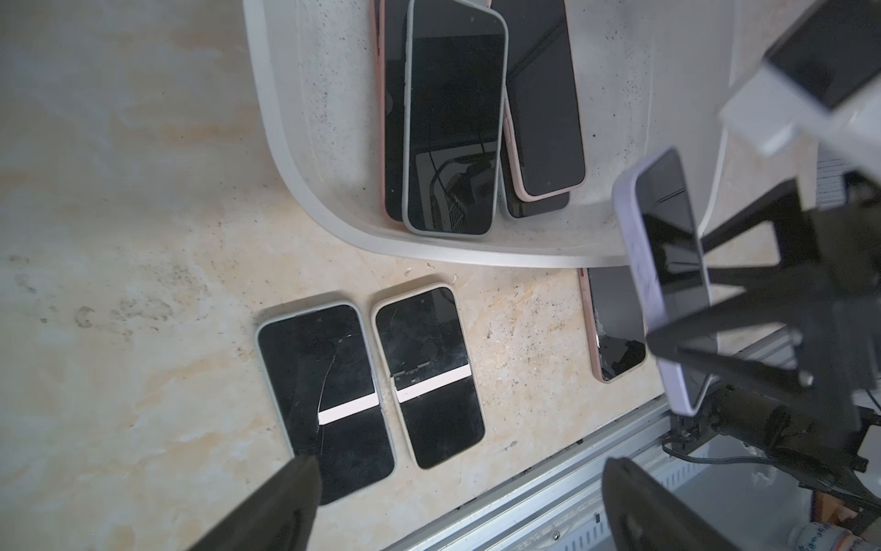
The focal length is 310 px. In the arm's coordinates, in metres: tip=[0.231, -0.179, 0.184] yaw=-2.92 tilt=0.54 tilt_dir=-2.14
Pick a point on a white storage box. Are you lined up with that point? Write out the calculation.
White storage box: pixel (649, 48)
Spot straight below the gripper: (368, 335)
Offset right in the picture ~ 0.276 m
Offset up in the picture ~ 0.250 m
Picture right, in the arm's axes = (cos(yaw), sin(yaw)) = (cos(-2.92), sin(-2.92)) = (-0.976, -0.220)
Picture up, in the arm's axes = (-sin(yaw), cos(yaw)) = (0.220, -0.976)
Move = offset right * picture right + offset up * picture up = 0.276 * (-0.976, -0.220) + 0.250 * (0.220, -0.976) = (-0.214, -0.305) m
Target = tip + move = (0.231, -0.179) + (-0.214, -0.305) = (0.017, -0.484) m
Distance to move = sqrt((-0.214)**2 + (-0.305)**2) = 0.373 m
Lined up (within 0.02 m)? 0.373 >= 0.02, so no
